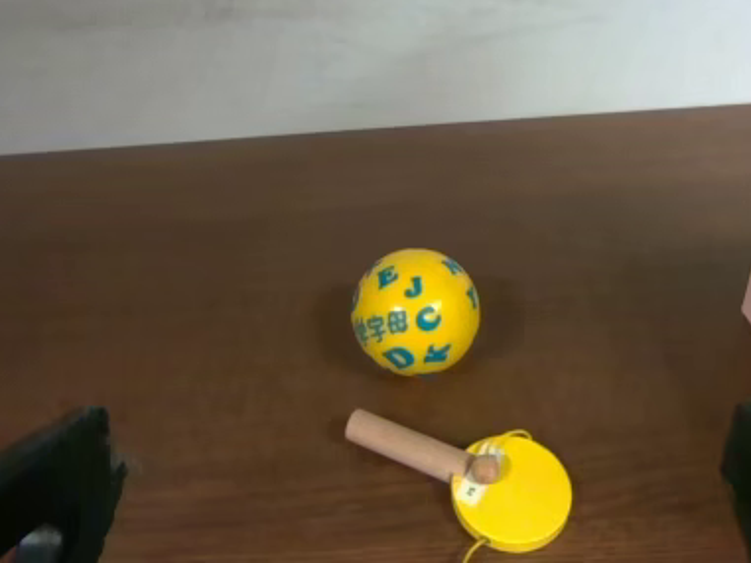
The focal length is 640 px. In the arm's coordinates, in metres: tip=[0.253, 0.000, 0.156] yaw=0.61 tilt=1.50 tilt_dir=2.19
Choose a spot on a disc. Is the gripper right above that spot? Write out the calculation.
Disc: at (515, 510)
Where the gripper would land: below the image
Offset right in the image: about 0.028 m
Offset up in the image: about 0.095 m
Image right, in the arm's axes = (cos(yaw), sin(yaw)) = (cos(0.61), sin(0.61)) = (0.820, 0.573)
Image up, in the arm's axes = (-sin(yaw), cos(yaw)) = (-0.573, 0.820)
Move = offset right * image right + offset up * image up = 0.028 * (0.820, 0.573) + 0.095 * (-0.573, 0.820) = (-0.031, 0.094) m
Target = tip + move = (0.253, 0.000) + (-0.031, 0.094) = (0.222, 0.094) m
Length of the move = sqrt((-0.031)^2 + 0.094^2) = 0.099 m
Lined up (within 0.02 m)? 0.099 >= 0.02, so no
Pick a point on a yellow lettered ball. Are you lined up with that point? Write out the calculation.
Yellow lettered ball: at (414, 304)
Where the gripper would land: below the image
Offset right in the image: about -0.011 m
Offset up in the image: about 0.174 m
Image right, in the arm's axes = (cos(yaw), sin(yaw)) = (cos(0.61), sin(0.61)) = (0.820, 0.573)
Image up, in the arm's axes = (-sin(yaw), cos(yaw)) = (-0.573, 0.820)
Move = offset right * image right + offset up * image up = -0.011 * (0.820, 0.573) + 0.174 * (-0.573, 0.820) = (-0.109, 0.136) m
Target = tip + move = (0.253, 0.000) + (-0.109, 0.136) = (0.144, 0.136) m
Length of the move = sqrt((-0.109)^2 + 0.136^2) = 0.174 m
Lined up (within 0.02 m)? 0.174 >= 0.02, so no
